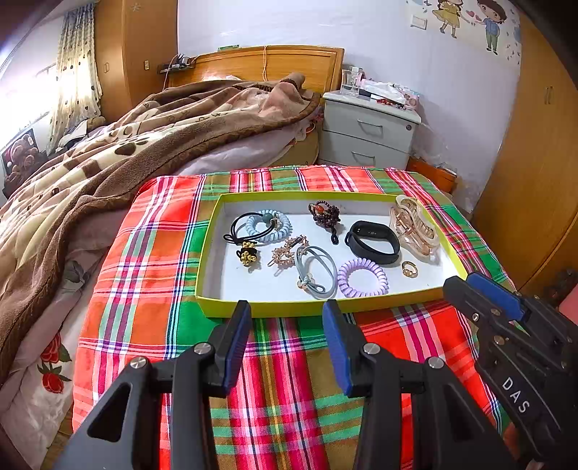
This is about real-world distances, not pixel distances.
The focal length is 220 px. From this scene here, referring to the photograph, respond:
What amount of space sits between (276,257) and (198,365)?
17.1 centimetres

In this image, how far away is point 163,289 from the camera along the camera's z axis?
7.95 inches

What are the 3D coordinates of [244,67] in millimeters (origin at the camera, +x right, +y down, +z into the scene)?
(-273, -1197, 1091)

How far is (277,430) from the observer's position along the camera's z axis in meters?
0.125

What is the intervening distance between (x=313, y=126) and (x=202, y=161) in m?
0.596

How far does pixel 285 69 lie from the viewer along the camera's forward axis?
1.010 meters

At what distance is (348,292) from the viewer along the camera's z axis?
203 mm

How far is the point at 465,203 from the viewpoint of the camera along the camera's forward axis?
1.075 meters

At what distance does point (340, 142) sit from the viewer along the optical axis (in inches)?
33.35

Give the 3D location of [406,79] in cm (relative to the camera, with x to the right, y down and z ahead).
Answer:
(68.0, -94.9, 83.8)

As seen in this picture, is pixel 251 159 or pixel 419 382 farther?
pixel 251 159

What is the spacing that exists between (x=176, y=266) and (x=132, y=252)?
72 millimetres

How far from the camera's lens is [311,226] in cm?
27.3

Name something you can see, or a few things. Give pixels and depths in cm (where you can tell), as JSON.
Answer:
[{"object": "gold flower charm", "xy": [247, 253], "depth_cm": 22.0}, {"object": "matte black band", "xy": [372, 242]}, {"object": "plaid cloth", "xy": [144, 289], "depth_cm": 19.9}, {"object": "pale blue spiral tie", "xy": [267, 225]}, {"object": "fleecy brown blanket", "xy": [126, 144], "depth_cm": 56.3}, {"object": "grey cord tie", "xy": [316, 267]}]

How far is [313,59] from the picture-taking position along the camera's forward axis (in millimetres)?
906

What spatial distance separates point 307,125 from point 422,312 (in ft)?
2.895

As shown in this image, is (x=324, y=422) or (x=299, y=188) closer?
(x=324, y=422)

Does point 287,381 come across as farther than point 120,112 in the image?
No
